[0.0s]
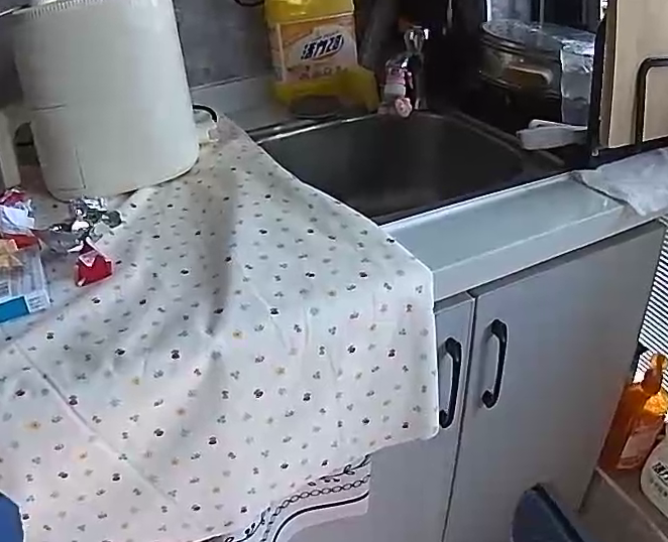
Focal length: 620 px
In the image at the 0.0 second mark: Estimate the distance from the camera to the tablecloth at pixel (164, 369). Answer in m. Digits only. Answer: 0.462
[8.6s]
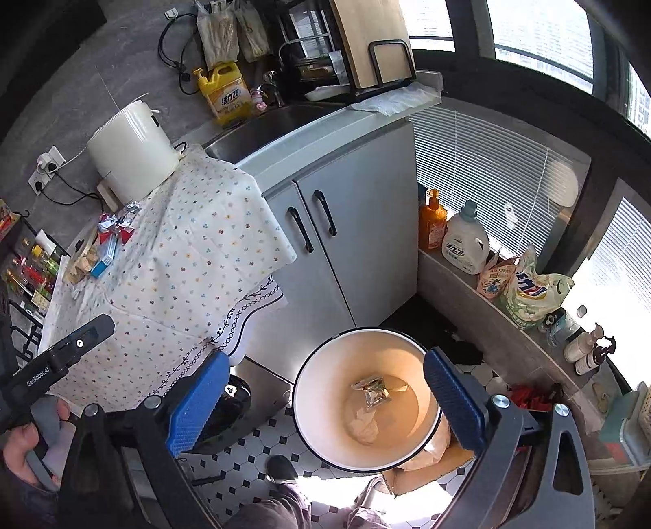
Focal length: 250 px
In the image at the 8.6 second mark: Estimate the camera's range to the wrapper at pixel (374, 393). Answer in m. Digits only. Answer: 0.534
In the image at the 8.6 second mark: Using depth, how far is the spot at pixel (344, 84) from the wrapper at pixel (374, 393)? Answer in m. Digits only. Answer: 0.696
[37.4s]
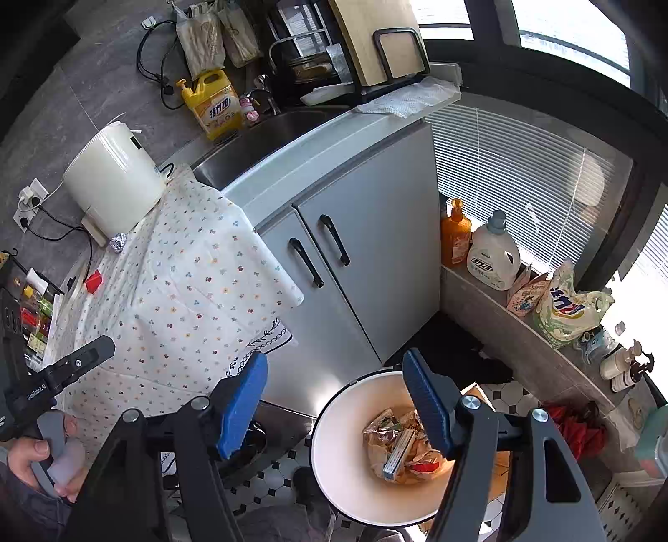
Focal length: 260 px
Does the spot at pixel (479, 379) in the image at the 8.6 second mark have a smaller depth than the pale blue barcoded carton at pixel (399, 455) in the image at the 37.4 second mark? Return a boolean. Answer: false
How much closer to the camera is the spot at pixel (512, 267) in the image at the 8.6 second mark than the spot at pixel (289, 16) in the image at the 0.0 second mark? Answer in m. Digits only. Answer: 0.333
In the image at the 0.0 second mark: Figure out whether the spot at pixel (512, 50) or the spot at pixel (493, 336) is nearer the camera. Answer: spot at pixel (493, 336)
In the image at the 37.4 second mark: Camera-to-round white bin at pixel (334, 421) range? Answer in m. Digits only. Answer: 0.365
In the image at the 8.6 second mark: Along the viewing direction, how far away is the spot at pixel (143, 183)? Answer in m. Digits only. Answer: 0.487
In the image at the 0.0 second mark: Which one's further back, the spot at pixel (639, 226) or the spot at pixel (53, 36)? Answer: spot at pixel (639, 226)
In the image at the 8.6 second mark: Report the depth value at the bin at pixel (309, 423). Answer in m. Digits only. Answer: 0.368
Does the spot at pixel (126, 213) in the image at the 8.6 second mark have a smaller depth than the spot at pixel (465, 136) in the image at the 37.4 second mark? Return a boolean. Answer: true
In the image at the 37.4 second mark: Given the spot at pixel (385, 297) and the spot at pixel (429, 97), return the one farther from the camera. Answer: spot at pixel (385, 297)
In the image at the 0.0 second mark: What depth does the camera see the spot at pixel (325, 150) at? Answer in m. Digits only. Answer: 0.919
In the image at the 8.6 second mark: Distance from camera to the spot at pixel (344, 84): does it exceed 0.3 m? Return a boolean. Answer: true
